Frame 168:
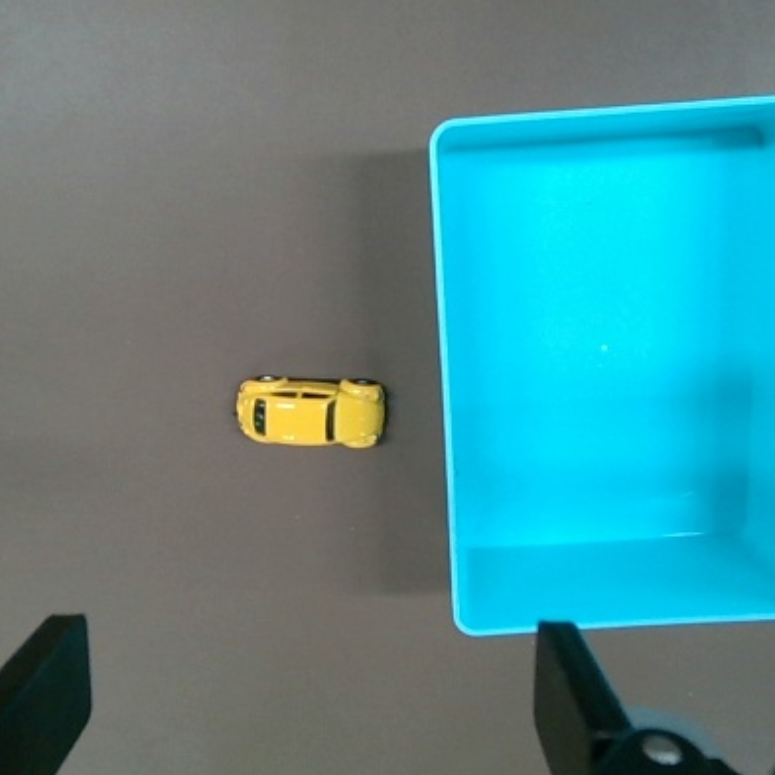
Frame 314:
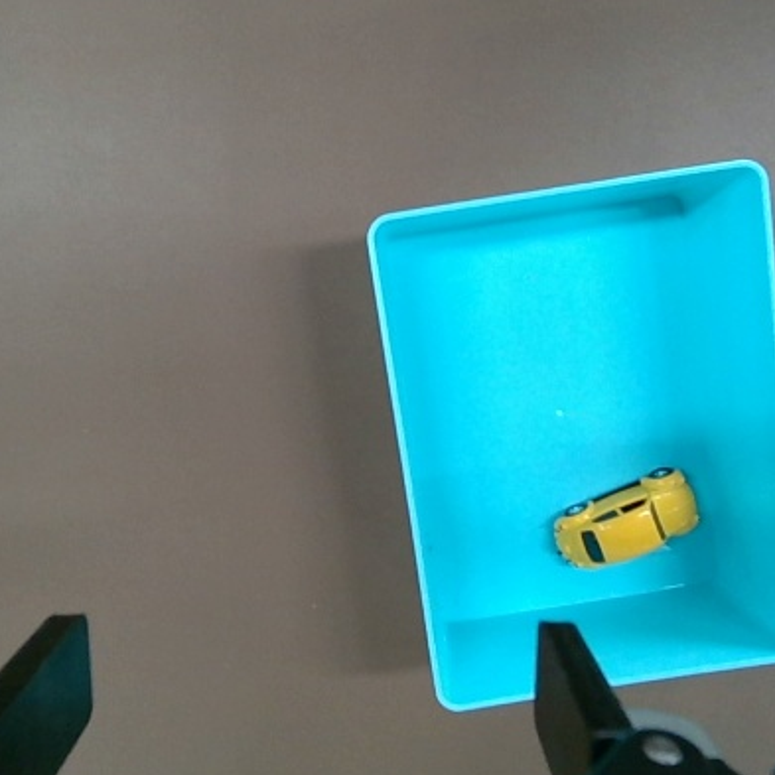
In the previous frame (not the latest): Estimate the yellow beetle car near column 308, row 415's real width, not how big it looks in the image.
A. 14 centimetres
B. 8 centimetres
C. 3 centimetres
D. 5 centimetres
D
